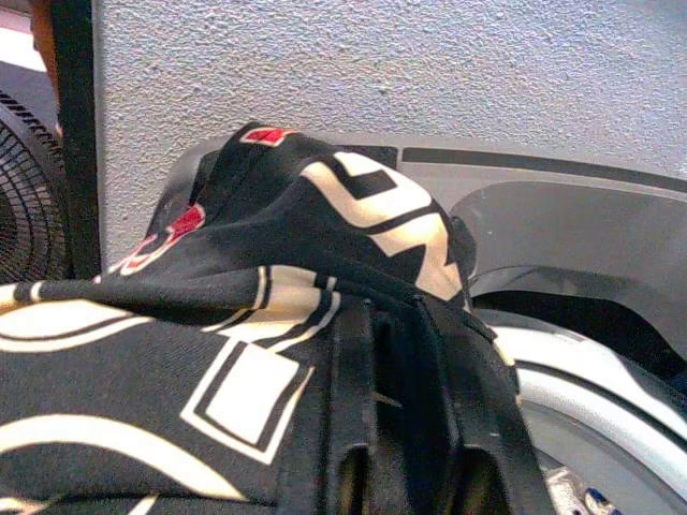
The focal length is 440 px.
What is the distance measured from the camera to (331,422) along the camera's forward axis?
2.78 inches

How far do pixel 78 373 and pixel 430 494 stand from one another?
0.207ft

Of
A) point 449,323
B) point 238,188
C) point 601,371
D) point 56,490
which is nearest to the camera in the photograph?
point 56,490

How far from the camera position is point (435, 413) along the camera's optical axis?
7.2 cm

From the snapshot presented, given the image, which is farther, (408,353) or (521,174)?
(521,174)

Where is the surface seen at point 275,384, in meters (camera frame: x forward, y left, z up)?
(0.079, 0.012, -0.025)

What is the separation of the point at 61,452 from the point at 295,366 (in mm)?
40

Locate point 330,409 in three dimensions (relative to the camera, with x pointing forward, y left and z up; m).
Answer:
(0.073, 0.002, -0.027)

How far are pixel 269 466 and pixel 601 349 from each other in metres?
0.339

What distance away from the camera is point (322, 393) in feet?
0.257

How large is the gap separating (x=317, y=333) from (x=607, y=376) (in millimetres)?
317

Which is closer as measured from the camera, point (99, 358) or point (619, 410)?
point (99, 358)

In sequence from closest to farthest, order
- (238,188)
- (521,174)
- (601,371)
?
(238,188) → (521,174) → (601,371)

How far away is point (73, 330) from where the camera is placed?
0.270ft

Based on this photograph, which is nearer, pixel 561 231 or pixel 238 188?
pixel 238 188

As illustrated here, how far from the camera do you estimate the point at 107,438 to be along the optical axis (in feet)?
0.230

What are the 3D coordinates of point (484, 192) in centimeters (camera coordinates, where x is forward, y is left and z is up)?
(26.4, -8.5, 3.4)

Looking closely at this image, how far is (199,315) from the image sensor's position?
98mm

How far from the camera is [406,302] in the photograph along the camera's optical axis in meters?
0.107

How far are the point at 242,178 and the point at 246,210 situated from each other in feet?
0.045

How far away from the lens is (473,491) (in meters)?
0.065

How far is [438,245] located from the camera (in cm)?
12.0
